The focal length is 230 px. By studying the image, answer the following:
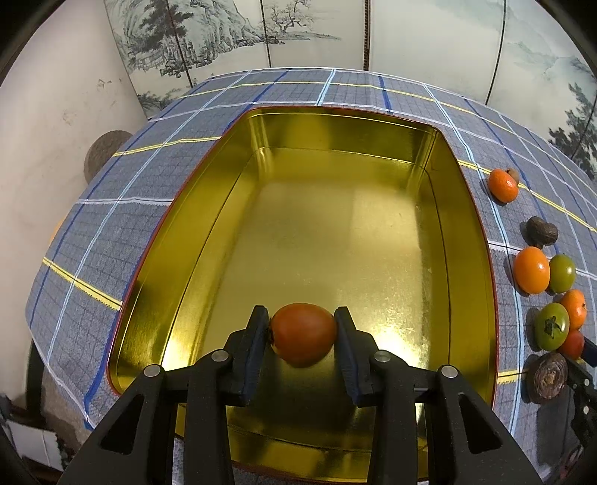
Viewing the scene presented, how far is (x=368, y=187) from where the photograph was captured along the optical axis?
181mm

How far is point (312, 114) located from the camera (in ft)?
0.571

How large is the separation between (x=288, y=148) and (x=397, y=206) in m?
0.119

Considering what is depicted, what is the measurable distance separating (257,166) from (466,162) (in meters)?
0.236

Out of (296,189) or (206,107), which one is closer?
(296,189)

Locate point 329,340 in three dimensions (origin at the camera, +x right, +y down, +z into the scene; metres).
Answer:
(0.015, 0.042, 0.105)

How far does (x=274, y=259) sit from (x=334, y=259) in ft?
0.131

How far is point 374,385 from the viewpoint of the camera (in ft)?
0.215

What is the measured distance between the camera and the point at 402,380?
62 mm

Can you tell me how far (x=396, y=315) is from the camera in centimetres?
12.7

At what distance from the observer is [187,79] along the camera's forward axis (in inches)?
35.53

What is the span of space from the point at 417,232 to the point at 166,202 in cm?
22.5

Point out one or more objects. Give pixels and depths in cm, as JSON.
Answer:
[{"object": "gold-lined toffee tin", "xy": [470, 208], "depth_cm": 10.8}, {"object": "red-orange tomato", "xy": [303, 335], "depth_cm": 9.9}]

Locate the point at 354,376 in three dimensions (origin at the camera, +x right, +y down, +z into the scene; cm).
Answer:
(1.9, 4.3, 7.0)

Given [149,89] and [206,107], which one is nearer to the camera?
[206,107]

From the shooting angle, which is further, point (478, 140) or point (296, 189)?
point (478, 140)

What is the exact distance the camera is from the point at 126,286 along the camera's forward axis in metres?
0.150

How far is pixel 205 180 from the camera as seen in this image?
0.474 feet
